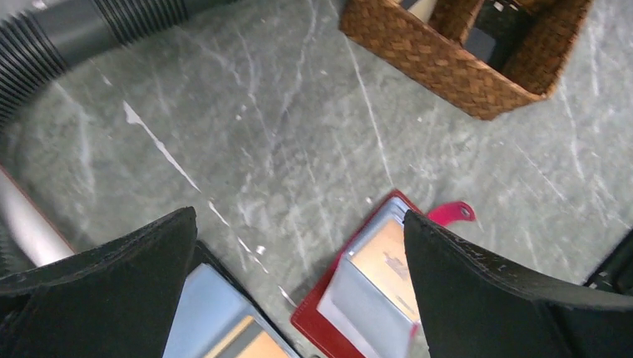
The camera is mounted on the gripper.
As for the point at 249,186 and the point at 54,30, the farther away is the point at 249,186.
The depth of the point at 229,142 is 326 millimetres.
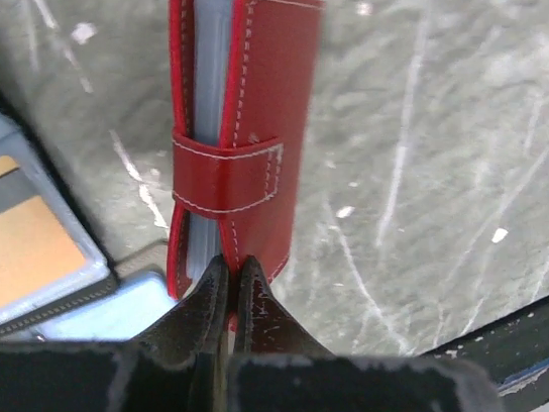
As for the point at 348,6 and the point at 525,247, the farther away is the point at 525,247.
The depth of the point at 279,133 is 137 millimetres.
